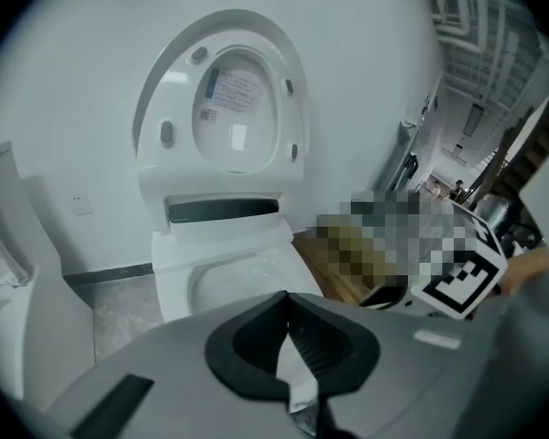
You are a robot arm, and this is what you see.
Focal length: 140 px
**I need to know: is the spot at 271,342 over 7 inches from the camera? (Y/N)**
N

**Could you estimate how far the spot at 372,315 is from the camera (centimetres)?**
6.0

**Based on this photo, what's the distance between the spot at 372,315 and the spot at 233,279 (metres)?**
0.485

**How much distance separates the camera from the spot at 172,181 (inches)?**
9.5

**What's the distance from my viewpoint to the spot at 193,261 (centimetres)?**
31.2

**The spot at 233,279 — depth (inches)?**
18.6

